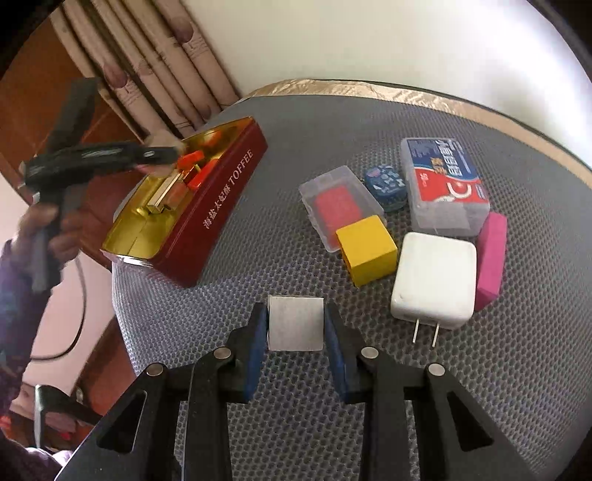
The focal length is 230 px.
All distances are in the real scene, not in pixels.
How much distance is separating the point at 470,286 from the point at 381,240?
6.0 centimetres

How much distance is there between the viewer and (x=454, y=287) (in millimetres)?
94

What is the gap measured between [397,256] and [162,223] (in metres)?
0.289

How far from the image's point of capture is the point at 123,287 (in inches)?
9.85

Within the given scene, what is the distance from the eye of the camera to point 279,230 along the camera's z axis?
0.199m

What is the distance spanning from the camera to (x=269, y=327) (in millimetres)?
112

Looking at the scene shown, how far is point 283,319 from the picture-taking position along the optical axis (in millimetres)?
113

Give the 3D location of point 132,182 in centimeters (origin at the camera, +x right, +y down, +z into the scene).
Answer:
(-68.5, -29.6, 75.3)

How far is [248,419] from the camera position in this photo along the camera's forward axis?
0.403 ft

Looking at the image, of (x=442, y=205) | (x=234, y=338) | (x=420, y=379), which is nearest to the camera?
(x=420, y=379)

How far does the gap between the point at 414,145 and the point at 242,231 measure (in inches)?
6.86

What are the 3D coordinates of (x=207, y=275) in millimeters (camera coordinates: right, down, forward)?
(-81, 22, 202)

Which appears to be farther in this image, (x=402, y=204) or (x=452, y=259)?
(x=402, y=204)

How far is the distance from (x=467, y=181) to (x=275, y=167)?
203 millimetres

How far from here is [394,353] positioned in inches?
4.60

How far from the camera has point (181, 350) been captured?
0.168 meters

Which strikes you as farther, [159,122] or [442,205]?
[159,122]

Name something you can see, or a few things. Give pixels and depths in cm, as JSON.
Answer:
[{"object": "tin", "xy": [222, 207], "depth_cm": 22.2}, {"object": "small box", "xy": [295, 328], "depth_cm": 11.2}]
